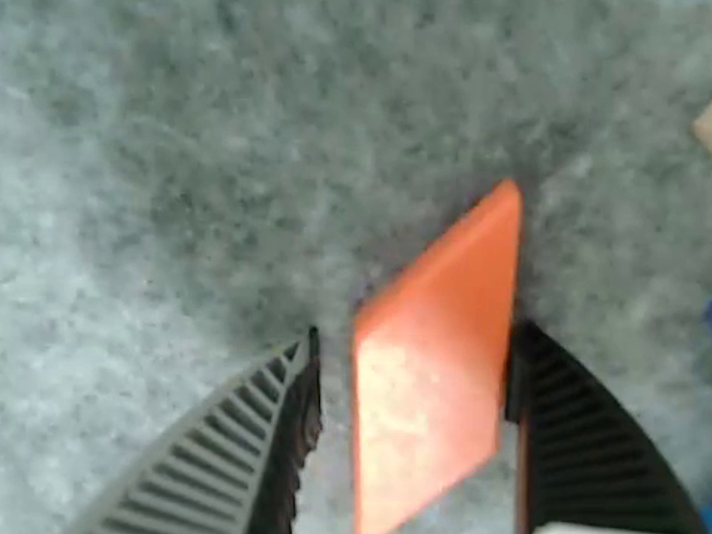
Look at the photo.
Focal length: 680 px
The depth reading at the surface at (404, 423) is 4 in.
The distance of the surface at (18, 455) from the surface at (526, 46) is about 4 in.
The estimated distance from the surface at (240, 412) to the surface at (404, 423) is 1 in.
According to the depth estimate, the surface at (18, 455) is 5 in from the camera.
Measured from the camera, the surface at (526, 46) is 4 in away.
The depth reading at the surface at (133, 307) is 4 in.
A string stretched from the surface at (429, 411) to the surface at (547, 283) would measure 1 in.
